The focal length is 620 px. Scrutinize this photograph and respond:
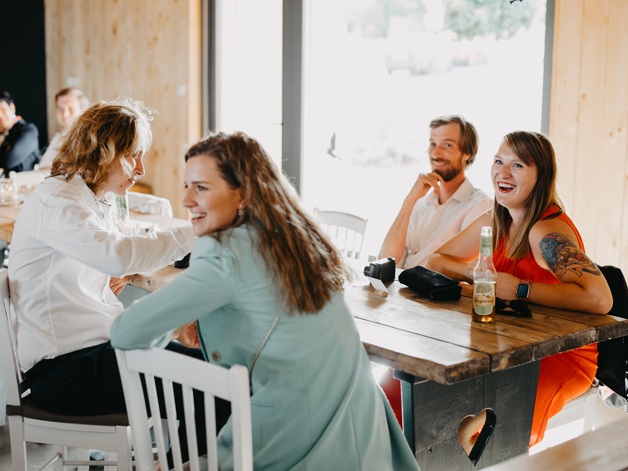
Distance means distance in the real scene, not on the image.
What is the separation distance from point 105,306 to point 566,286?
129cm

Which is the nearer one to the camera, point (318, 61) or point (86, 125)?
point (86, 125)

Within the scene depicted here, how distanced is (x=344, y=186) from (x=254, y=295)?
3802mm

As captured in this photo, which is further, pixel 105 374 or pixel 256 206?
pixel 105 374

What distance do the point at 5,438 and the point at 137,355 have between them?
5.42 feet

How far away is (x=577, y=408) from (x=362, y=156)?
3.21 m

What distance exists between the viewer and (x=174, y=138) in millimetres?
5625

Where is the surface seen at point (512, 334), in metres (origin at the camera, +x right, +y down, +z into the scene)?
(0.47, 0.24, 1.47)

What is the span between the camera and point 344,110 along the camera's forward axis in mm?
4878

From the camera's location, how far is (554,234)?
5.77 ft

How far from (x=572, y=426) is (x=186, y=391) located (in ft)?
6.35

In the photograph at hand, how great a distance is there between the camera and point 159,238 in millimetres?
1857

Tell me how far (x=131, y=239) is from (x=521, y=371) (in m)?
1.14

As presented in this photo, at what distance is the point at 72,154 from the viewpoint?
1800 millimetres

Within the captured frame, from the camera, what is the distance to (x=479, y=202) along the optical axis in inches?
101

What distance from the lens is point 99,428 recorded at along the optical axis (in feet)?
5.30

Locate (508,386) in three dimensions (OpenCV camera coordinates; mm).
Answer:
(521, 405, 1647)

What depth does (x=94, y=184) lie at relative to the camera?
6.03ft

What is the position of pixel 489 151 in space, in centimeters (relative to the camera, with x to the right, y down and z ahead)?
(113, -54, 396)

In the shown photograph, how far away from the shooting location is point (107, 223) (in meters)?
1.90

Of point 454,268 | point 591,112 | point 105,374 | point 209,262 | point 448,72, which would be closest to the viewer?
point 209,262

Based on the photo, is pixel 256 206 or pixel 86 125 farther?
pixel 86 125

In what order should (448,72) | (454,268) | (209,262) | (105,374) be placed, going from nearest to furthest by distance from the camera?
1. (209,262)
2. (105,374)
3. (454,268)
4. (448,72)
